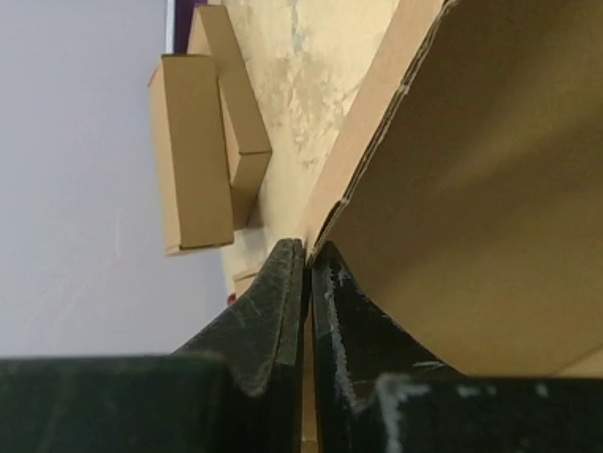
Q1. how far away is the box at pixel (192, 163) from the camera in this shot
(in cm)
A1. 56.6 centimetres

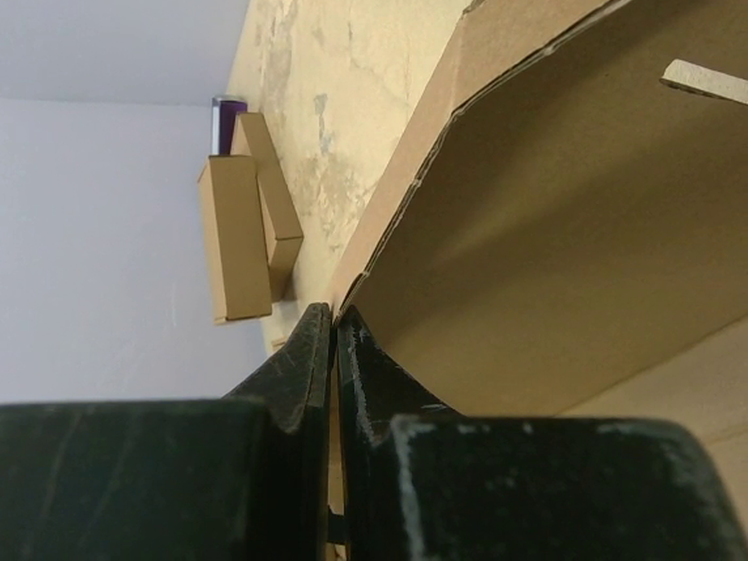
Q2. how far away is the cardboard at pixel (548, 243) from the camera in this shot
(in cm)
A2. 14.2 centimetres

